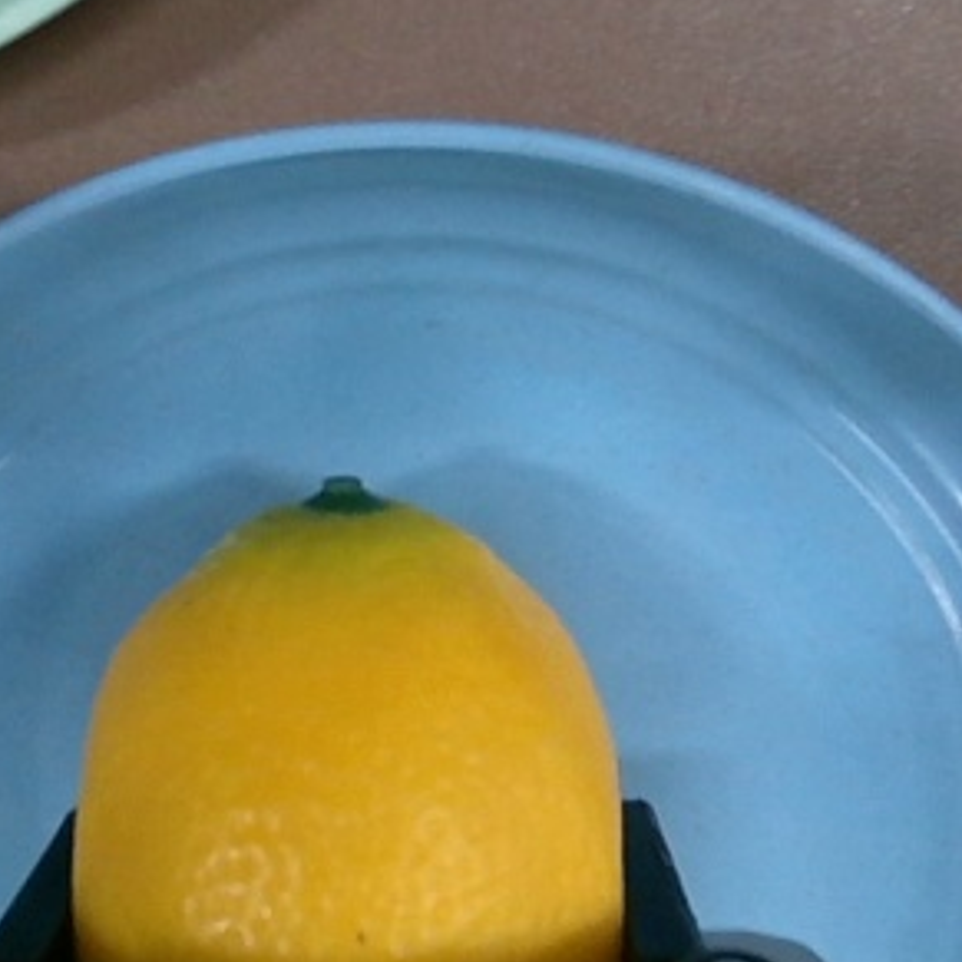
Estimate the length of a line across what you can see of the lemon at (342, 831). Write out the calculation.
True size ≈ 5.3 cm
Endpoints: (77, 831), (616, 831)
Size in the image = 616 - 77 = 539 px
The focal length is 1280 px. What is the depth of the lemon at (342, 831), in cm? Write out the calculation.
Distance from the camera = focal length · true size / size in the image = 1280 · 5.3 / 539 = 12.6 cm
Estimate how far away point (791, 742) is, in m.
0.162
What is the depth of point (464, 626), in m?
0.128
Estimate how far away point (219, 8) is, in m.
0.158
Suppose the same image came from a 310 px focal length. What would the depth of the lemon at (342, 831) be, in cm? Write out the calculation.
Distance from the camera = focal length · true size / size in the image = 310 · 5.3 / 539 = 3.0 cm
